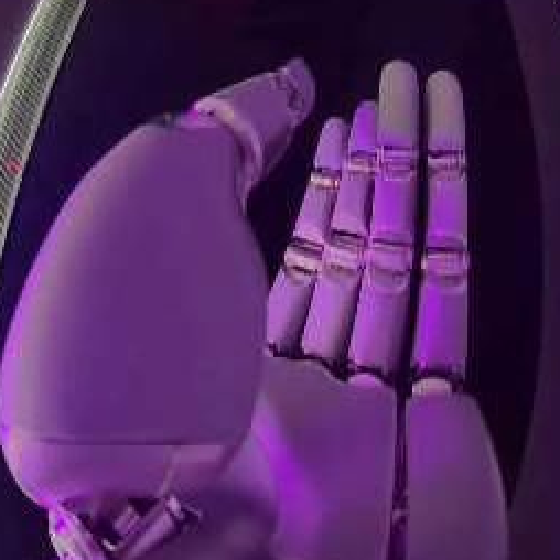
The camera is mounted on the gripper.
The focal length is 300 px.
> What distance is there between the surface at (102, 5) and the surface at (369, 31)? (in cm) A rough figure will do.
The segment joining the surface at (102, 5) and the surface at (369, 31) has a length of 124 centimeters.
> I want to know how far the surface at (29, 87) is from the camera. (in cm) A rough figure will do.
The picture puts the surface at (29, 87) at a depth of 96 centimeters.
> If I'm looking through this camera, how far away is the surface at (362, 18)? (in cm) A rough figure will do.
The surface at (362, 18) appears at a camera distance of 66 centimeters.
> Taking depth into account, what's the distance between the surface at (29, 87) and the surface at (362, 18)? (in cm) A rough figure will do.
The surface at (29, 87) and the surface at (362, 18) are 147 centimeters apart.
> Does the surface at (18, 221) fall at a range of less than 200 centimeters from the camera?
yes
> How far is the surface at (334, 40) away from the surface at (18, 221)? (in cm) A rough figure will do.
Measured in 3D, the distance from the surface at (334, 40) to the surface at (18, 221) is 140 centimeters.
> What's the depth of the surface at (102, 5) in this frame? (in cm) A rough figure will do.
The surface at (102, 5) lies at roughly 97 centimeters from the camera.
